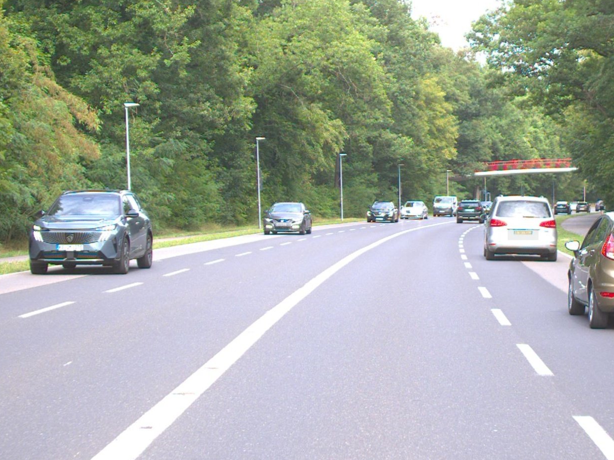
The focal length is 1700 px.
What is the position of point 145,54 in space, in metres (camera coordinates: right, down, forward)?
(-6.71, -7.25, 71.12)

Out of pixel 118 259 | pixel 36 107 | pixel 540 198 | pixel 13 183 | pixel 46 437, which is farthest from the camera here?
pixel 36 107

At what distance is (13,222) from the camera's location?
55.6 m

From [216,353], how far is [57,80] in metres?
45.5

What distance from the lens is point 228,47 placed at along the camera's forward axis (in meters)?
79.4

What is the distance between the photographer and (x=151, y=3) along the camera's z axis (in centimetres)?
7164

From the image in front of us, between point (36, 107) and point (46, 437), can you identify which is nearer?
point (46, 437)

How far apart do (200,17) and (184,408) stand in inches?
2364

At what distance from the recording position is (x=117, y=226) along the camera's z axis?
34.1 meters

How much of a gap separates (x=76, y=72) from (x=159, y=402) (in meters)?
62.9

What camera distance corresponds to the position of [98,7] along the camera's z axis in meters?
71.8

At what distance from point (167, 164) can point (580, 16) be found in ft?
64.0

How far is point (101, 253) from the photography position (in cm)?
3418

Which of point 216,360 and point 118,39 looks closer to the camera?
point 216,360

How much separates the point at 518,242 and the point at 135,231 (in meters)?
12.5

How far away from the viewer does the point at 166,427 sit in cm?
1160

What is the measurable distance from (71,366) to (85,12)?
59282mm

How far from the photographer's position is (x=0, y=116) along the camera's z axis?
50662mm

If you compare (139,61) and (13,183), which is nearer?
(13,183)

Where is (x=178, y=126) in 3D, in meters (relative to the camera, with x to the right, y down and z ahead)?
(-6.00, -4.81, 79.83)

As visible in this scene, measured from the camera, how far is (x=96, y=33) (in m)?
72.8

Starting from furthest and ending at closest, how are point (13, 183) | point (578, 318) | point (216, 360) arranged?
point (13, 183), point (578, 318), point (216, 360)

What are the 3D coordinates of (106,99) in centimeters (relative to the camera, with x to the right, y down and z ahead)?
(-846, -548, 7205)
